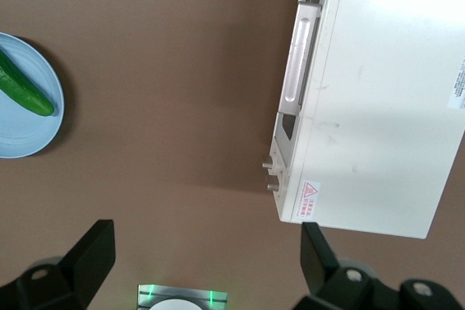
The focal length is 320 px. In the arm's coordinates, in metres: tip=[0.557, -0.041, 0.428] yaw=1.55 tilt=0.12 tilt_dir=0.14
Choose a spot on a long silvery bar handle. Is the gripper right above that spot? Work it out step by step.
Long silvery bar handle: at (307, 14)
Spot straight below the gripper: (224, 84)
Offset right in the image: about 0.102 m
Offset up in the image: about 0.109 m
Image right, in the arm's axes = (cos(yaw), sin(yaw)) = (cos(1.55), sin(1.55)) = (0.021, 1.000)
Image up, in the arm's axes = (-sin(yaw), cos(yaw)) = (-1.000, 0.021)
Move = offset right * image right + offset up * image up = 0.102 * (0.021, 1.000) + 0.109 * (-1.000, 0.021) = (-0.107, 0.104) m
New position = tip + move = (0.557, -0.041) + (-0.107, 0.104) = (0.450, 0.063) m
Distance to move = sqrt((-0.107)^2 + 0.104^2) = 0.149 m
Lined up (within 0.02 m)? 0.149 >= 0.02, so no
